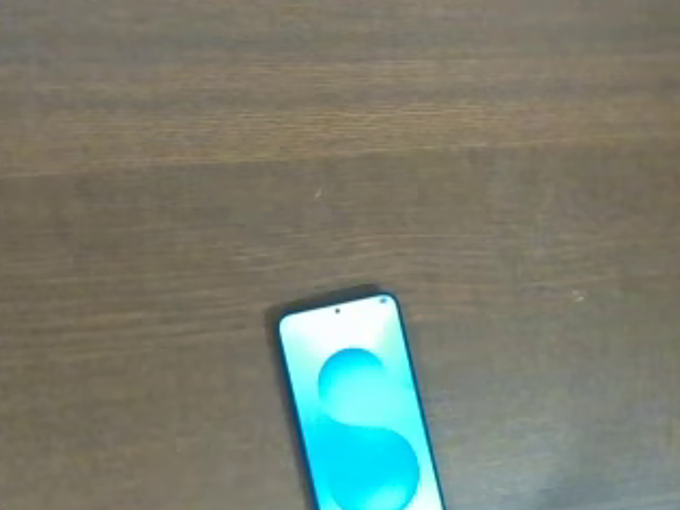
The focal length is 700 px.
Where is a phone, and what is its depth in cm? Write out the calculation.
Pixel: (345, 353)
Opposite edges: (302, 449), (424, 421)
Size in pixels = sqrt((424 - 302)^2 + (449 - 421)^2) = 125 px
Physical size ≈ 7.4 cm
Depth = focal length * physical size / size in pixels = 700 * 7.4 / 125 = 41.4 cm
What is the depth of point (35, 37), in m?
0.399
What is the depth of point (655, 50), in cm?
49.5
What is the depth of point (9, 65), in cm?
39.4
